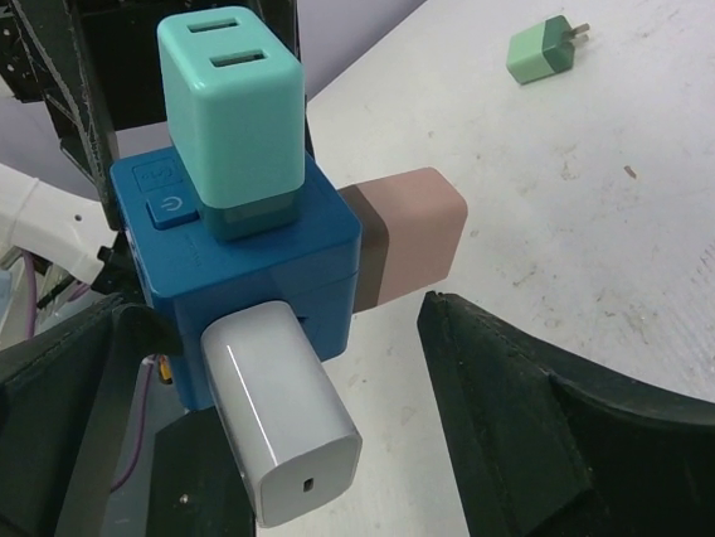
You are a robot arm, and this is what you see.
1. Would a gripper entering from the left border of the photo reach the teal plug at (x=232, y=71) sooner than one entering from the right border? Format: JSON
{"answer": "yes"}
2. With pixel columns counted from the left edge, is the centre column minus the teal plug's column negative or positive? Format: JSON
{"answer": "positive"}
